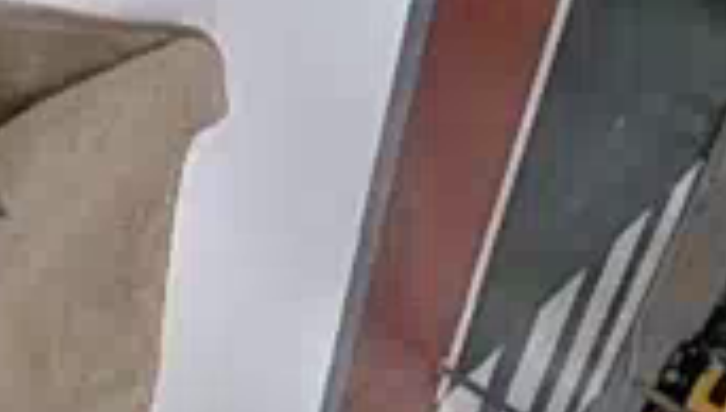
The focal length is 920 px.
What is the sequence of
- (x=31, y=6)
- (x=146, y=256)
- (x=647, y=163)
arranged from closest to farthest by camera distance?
(x=31, y=6)
(x=146, y=256)
(x=647, y=163)

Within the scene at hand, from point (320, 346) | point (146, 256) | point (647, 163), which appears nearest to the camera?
point (146, 256)

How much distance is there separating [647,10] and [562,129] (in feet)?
2.154

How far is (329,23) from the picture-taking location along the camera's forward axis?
1.775 feet

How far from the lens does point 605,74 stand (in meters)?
3.893

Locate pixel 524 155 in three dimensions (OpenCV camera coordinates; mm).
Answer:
(588, -191, 3540)

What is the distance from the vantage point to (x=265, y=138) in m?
0.543

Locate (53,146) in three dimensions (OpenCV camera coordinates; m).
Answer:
(-0.134, -0.026, 0.385)

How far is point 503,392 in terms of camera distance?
4956mm

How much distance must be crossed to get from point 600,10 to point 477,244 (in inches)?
38.18

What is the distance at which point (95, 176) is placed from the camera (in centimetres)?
41.6

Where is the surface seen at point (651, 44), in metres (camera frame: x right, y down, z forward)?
(1.270, -0.722, 4.278)

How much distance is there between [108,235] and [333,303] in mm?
301

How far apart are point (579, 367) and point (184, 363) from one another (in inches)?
236.86

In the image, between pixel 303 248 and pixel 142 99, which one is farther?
pixel 303 248

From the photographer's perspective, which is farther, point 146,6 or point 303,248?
point 303,248

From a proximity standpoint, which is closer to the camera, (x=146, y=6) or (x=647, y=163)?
(x=146, y=6)

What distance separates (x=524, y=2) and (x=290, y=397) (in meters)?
2.336

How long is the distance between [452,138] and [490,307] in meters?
1.371

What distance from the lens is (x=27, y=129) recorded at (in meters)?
0.375

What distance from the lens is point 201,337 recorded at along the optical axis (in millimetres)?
588

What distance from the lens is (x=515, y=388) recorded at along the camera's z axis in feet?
16.854

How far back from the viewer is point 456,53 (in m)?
2.642
